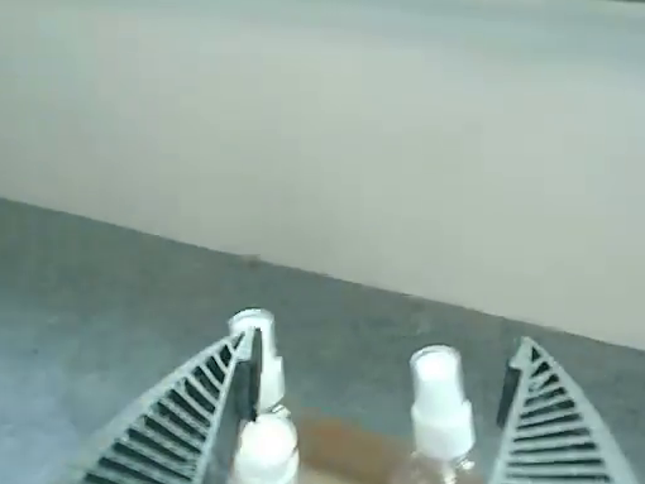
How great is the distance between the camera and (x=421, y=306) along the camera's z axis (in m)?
0.45

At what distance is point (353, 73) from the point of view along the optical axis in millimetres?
372

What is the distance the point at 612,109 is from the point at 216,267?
31.3 centimetres

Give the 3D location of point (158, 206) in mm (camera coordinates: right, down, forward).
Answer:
(-146, -32, 505)

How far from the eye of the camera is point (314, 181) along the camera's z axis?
1.424 ft

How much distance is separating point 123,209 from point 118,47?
157 millimetres

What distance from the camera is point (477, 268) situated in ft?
1.41

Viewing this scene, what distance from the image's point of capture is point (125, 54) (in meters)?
0.42

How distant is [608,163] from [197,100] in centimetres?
28.5

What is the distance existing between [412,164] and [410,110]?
0.04 metres

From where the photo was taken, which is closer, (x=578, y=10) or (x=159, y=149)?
(x=578, y=10)

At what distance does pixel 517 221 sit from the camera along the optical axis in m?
0.40

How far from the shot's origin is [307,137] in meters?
0.41

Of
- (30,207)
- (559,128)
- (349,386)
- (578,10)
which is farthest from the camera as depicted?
(30,207)

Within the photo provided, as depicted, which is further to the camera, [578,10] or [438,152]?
[438,152]

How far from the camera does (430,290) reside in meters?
0.46

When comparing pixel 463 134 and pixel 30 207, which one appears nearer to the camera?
pixel 463 134

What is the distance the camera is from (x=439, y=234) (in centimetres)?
42.4

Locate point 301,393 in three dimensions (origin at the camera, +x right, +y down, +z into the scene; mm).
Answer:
(-14, 101, 381)

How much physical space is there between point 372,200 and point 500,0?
0.17 meters

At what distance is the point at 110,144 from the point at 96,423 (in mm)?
234

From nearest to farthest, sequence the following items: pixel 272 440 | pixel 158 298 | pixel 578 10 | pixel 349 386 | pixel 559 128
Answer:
pixel 272 440 < pixel 578 10 < pixel 559 128 < pixel 349 386 < pixel 158 298

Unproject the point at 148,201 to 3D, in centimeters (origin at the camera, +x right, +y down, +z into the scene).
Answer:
(-15.5, -3.6, 50.6)
